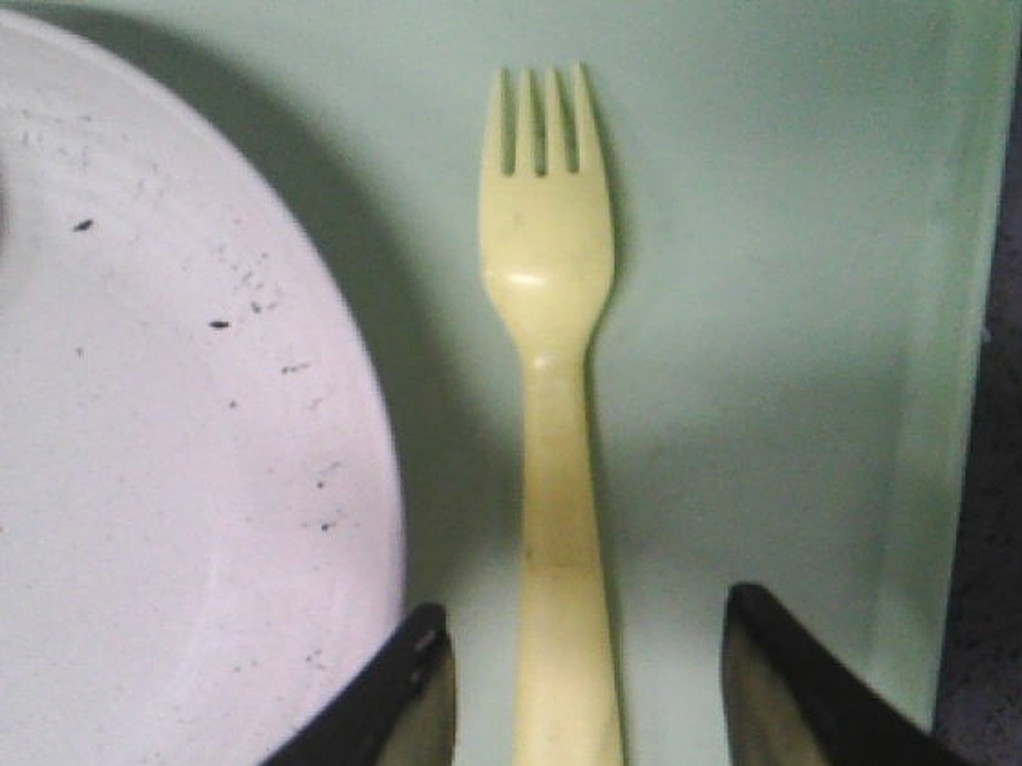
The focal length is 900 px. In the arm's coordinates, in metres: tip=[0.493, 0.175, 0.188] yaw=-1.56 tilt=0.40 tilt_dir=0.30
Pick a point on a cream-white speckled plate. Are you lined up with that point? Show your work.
Cream-white speckled plate: at (167, 476)
Spot straight below the gripper: (638, 583)
Error right in the picture ≈ -0.093 m
Error up in the picture ≈ 0.023 m
Picture right, in the arm's axes = (cos(yaw), sin(yaw)) = (cos(-1.56), sin(-1.56)) = (0.011, -1.000)
Picture up, in the arm's axes = (-sin(yaw), cos(yaw)) = (1.000, 0.011)
Move = error right * picture right + error up * picture up = -0.093 * (0.011, -1.000) + 0.023 * (1.000, 0.011) = (0.022, 0.093) m
New position = tip + move = (0.493, 0.175) + (0.022, 0.093) = (0.515, 0.268) m
Length of the move = sqrt(0.022^2 + 0.093^2) = 0.096 m
Lined up (within 0.02 m)? 0.096 >= 0.02, so no
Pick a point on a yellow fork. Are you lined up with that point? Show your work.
Yellow fork: at (553, 476)
Spot straight below the gripper: (638, 583)
Error right in the picture ≈ -0.016 m
Error up in the picture ≈ 0.021 m
Picture right, in the arm's axes = (cos(yaw), sin(yaw)) = (cos(-1.56), sin(-1.56)) = (0.011, -1.000)
Picture up, in the arm's axes = (-sin(yaw), cos(yaw)) = (1.000, 0.011)
Move = error right * picture right + error up * picture up = -0.016 * (0.011, -1.000) + 0.021 * (1.000, 0.011) = (0.021, 0.016) m
New position = tip + move = (0.493, 0.175) + (0.021, 0.016) = (0.514, 0.191) m
Length of the move = sqrt(0.021^2 + 0.016^2) = 0.026 m
Lined up (within 0.02 m)? 0.026 >= 0.02, so no
